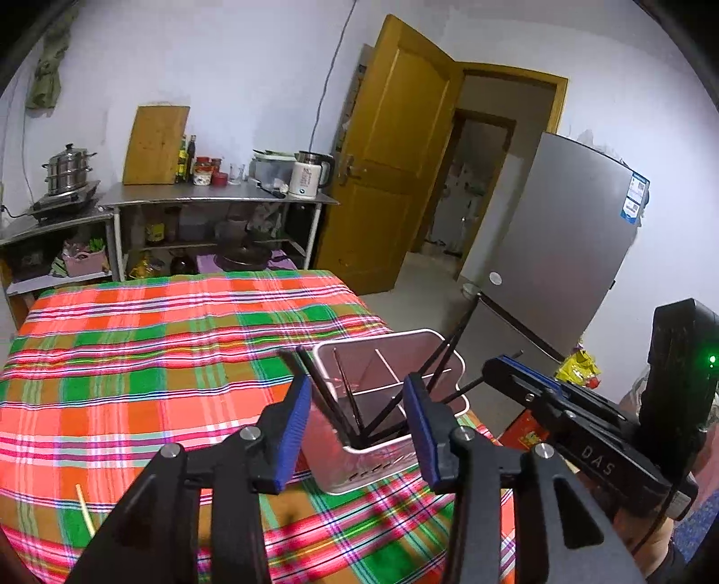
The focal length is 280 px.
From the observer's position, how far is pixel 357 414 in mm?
215

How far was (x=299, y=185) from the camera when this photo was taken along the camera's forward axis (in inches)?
48.31

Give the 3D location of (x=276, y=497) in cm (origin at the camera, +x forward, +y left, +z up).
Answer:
(22.8, 8.1, -19.3)

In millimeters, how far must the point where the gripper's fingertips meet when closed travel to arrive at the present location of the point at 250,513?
87

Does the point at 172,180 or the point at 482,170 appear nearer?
the point at 172,180

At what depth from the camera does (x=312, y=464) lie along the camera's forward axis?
262 mm

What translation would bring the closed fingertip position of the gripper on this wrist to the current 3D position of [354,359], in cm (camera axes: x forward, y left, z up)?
(13.9, 0.0, -1.5)

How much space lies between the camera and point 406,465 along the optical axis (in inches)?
11.52

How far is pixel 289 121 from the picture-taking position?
4.432ft

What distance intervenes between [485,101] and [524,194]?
2440 millimetres

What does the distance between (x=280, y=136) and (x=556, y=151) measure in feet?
4.748

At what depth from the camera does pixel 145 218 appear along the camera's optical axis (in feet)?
3.480

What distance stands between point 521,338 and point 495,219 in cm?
203.6

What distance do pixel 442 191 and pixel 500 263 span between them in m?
2.632

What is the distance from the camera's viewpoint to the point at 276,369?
0.375 meters

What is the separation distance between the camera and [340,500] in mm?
243

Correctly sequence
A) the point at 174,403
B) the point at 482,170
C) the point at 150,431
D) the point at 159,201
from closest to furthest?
the point at 150,431, the point at 174,403, the point at 159,201, the point at 482,170

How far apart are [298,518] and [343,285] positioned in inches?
20.61

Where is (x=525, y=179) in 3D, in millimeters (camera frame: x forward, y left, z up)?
(2133, -1674, 1280)

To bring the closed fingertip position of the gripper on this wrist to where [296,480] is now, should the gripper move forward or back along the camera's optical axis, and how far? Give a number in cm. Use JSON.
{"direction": "forward", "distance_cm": 12.0}

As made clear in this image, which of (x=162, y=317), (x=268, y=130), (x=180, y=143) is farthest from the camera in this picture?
(x=268, y=130)

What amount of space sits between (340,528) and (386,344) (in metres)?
0.201

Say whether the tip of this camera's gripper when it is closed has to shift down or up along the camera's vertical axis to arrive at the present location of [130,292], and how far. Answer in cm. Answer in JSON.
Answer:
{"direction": "up", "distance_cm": 6.7}

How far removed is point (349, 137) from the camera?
4.232 ft

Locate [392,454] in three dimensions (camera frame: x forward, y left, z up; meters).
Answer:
(0.236, -0.035, -0.139)

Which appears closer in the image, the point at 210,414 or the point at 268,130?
the point at 210,414
